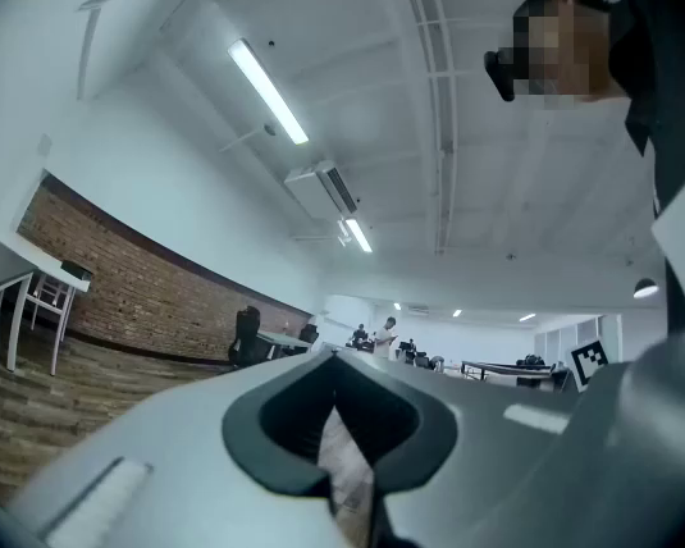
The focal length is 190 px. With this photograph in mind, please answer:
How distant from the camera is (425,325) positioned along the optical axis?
486.4 centimetres

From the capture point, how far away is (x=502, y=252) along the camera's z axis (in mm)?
3495

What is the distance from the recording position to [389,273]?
425.5 cm

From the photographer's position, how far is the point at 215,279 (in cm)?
234.2

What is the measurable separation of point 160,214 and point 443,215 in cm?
397.9

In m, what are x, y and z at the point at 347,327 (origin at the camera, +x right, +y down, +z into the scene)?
(0.146, 1.477, 5.324)

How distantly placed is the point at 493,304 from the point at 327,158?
3958mm

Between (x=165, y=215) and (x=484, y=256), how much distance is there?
209.80 inches

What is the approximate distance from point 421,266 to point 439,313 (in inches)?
65.37

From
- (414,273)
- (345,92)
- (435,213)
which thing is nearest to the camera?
(345,92)

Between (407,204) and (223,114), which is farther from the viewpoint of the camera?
(407,204)

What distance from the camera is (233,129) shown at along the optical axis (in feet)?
5.80

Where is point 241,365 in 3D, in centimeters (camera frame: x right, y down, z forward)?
(-118.6, 111.4, 205.2)

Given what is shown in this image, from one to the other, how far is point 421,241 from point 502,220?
1.56 meters

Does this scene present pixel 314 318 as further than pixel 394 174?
Yes

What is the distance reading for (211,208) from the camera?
206.1 cm

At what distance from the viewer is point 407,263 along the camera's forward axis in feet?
13.74

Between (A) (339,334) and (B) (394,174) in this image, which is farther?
(A) (339,334)

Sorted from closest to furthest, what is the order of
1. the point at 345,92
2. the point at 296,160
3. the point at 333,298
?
the point at 345,92 < the point at 296,160 < the point at 333,298

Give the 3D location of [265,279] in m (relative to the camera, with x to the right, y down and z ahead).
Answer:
(-1.256, 0.105, 3.044)

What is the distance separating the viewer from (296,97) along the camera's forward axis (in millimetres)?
1590

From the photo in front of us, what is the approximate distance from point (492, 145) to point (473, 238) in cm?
206.1

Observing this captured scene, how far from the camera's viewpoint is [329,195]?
223.6 cm
